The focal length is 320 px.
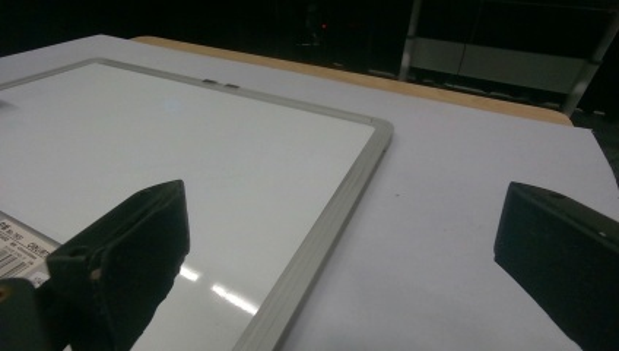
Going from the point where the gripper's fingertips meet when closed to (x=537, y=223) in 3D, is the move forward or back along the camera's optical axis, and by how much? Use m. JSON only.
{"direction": "back", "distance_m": 0.034}

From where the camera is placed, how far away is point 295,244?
0.20 metres

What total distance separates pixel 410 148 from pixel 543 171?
113 millimetres

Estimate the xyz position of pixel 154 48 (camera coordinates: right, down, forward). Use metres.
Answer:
(-0.269, -0.219, 0.548)

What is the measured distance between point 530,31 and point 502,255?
171.1 cm

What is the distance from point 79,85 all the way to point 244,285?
372 millimetres

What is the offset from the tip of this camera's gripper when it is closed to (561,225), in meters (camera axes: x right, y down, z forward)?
(0.049, 0.005, -0.040)

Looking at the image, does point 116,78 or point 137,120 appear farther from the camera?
point 116,78

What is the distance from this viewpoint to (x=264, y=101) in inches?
14.03

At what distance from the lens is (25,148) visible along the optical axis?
0.28 metres

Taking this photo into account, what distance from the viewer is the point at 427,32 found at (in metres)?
1.58

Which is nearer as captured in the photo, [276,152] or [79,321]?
[79,321]

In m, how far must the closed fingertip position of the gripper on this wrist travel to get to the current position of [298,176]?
0.14

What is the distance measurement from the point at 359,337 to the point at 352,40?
1900 mm

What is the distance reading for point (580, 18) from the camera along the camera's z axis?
1.28 m

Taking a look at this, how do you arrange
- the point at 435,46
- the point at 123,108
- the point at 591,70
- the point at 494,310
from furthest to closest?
the point at 435,46
the point at 591,70
the point at 123,108
the point at 494,310

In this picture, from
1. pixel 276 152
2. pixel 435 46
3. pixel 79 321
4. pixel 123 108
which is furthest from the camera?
pixel 435 46

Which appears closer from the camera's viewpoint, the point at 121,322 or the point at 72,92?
the point at 121,322

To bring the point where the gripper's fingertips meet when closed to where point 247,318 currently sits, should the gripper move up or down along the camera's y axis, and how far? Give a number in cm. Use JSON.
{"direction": "down", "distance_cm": 6.6}

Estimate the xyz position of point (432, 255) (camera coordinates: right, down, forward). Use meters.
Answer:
(0.077, 0.050, 0.198)

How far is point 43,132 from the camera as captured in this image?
0.30m

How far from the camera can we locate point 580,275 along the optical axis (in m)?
0.07

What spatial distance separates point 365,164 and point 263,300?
139 millimetres

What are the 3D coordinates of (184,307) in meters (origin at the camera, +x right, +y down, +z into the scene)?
(-0.064, 0.069, 0.164)

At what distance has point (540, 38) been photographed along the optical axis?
1.38 m

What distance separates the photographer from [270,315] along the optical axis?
15.7 centimetres

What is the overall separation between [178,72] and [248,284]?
0.38 m
